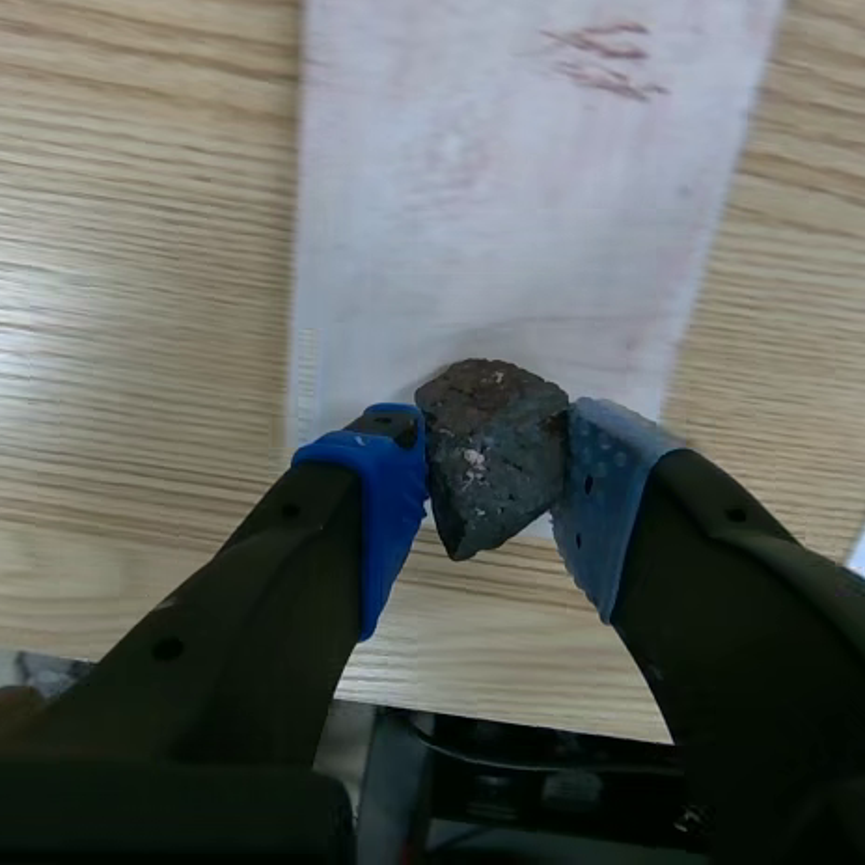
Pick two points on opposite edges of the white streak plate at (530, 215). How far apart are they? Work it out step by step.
Actual size ≈ 6.0 cm
Edge pixels: (299, 207), (722, 207)
Apparent size = 722 − 299 = 423 px
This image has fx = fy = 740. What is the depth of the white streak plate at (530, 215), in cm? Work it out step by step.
Distance from the camera = focal length × actual size / apparent size = 740 × 6.0 / 423 = 10.5 cm
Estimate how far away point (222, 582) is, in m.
0.086
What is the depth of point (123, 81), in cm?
11.0
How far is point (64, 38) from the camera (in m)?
0.108
